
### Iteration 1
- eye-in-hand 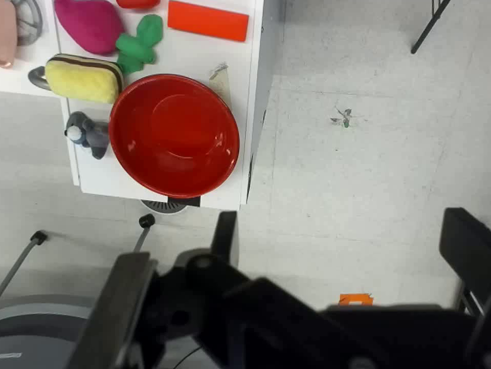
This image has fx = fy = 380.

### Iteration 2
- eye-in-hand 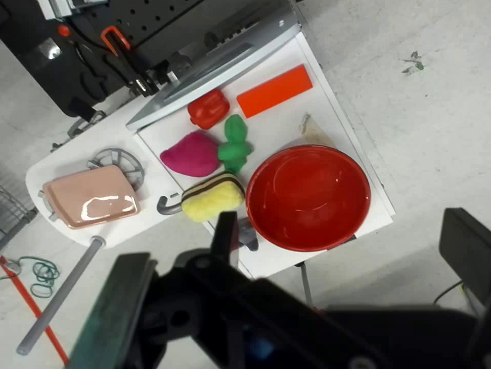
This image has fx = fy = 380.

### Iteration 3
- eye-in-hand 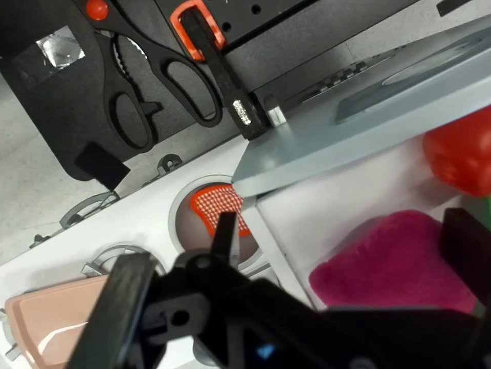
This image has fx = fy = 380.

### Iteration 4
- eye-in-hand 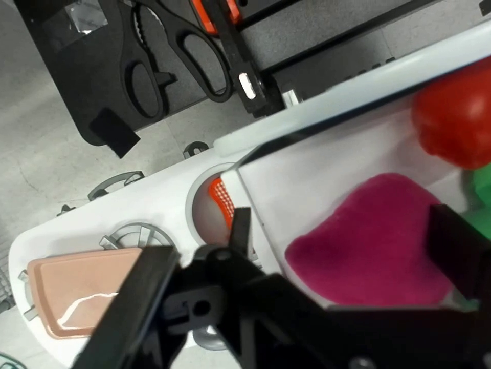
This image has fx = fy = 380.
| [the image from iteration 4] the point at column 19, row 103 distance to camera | 1150 millimetres |
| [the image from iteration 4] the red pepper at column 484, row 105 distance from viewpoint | 126 millimetres |
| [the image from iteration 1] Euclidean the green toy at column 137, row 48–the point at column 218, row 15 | 103 millimetres |
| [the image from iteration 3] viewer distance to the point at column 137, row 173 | 1031 millimetres |
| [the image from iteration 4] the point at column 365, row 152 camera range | 172 millimetres |
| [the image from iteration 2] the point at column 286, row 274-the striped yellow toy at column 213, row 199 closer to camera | The striped yellow toy at column 213, row 199 |
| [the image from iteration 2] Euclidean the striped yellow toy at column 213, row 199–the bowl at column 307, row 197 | 136 millimetres |
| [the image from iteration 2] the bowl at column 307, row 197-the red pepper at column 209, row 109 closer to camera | The red pepper |
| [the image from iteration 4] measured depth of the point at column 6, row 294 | 1199 millimetres |
